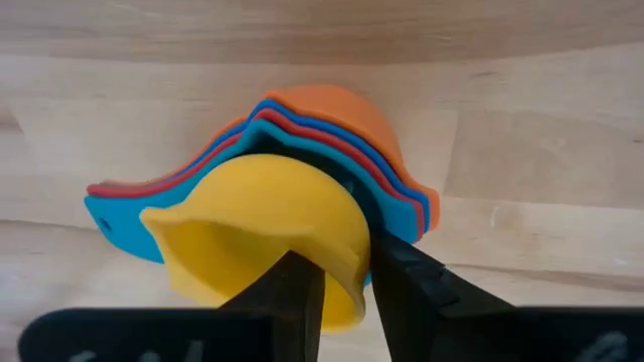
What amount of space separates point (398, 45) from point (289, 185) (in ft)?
0.27

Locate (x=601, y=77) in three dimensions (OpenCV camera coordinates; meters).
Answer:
(0.112, -0.042, 0.128)

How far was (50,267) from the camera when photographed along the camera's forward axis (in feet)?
0.87

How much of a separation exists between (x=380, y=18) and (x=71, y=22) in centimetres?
14.4

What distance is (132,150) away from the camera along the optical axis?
0.612 ft

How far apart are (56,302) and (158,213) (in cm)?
28.9

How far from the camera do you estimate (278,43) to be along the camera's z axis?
14.2cm

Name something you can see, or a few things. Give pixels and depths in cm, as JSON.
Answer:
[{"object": "yellow cup", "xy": [262, 226], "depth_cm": 8.6}]

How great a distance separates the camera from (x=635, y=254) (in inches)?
6.55

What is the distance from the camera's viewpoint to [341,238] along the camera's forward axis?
9.0cm

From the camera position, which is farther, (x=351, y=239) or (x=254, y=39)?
(x=254, y=39)

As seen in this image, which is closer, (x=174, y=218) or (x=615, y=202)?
(x=174, y=218)

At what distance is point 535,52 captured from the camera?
0.418 feet

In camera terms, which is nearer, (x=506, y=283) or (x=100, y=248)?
(x=506, y=283)

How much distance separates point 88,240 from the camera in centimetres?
23.7

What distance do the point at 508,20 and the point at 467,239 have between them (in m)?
0.11

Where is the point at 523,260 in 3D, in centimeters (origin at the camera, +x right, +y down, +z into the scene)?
(11.5, 4.4, 18.1)

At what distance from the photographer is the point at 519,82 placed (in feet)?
0.44
